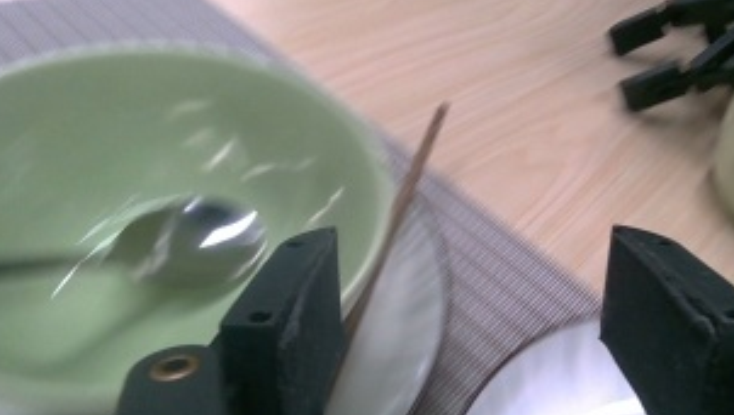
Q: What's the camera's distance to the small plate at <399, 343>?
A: Close to 6.8 in.
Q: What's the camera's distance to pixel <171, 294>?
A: Close to 7.4 in.
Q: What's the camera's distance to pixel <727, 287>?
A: Close to 2.9 in.
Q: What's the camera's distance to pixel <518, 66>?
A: Close to 14.3 in.
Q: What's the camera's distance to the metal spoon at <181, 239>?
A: Close to 7.1 in.
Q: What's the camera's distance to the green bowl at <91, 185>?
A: Close to 7.3 in.
